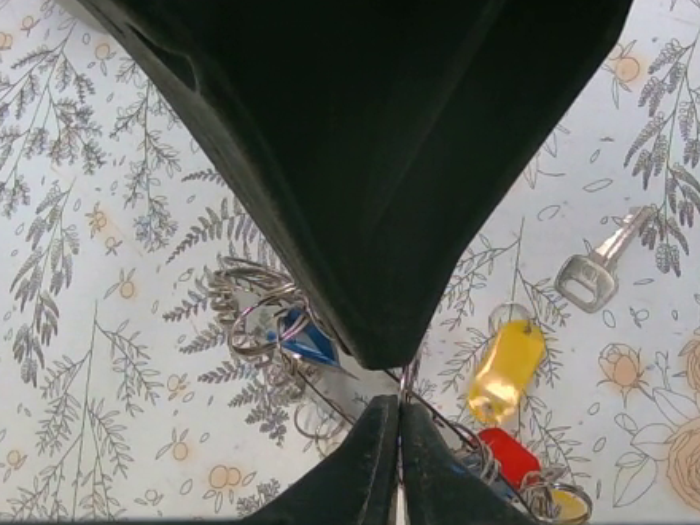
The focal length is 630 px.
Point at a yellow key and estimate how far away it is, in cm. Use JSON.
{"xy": [511, 360], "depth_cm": 26.7}
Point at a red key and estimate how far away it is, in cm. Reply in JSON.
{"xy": [516, 460], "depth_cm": 26.9}
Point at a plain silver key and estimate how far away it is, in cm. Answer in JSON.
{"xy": [586, 280], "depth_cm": 27.6}
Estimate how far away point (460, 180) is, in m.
0.11
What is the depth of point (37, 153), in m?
0.34
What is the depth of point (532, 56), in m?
0.10
